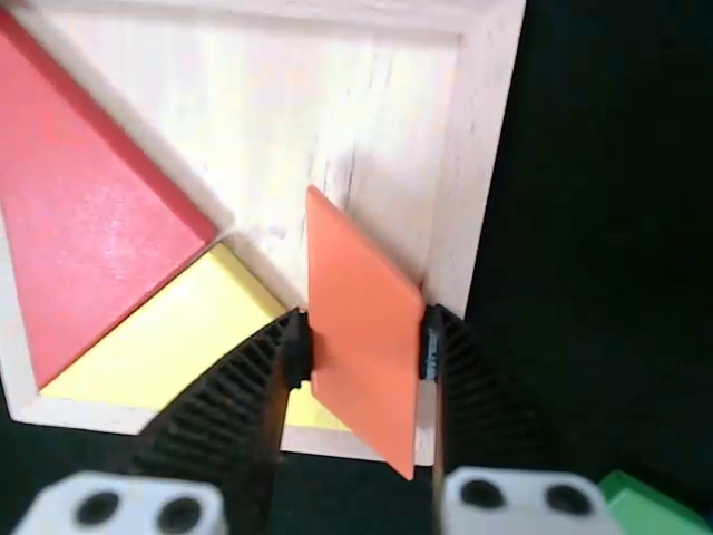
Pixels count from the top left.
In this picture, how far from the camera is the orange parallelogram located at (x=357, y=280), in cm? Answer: I'd estimate 11.7 cm.
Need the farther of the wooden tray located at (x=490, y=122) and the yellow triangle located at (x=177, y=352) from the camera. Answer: The yellow triangle is deeper.
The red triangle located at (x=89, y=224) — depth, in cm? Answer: Depth: 12.6 cm.
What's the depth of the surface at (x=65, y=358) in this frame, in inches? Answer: About 5.6 in from the camera.
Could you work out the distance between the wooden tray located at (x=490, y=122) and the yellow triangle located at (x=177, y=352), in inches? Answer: Looks like 4.0 in.
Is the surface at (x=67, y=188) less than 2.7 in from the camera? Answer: No
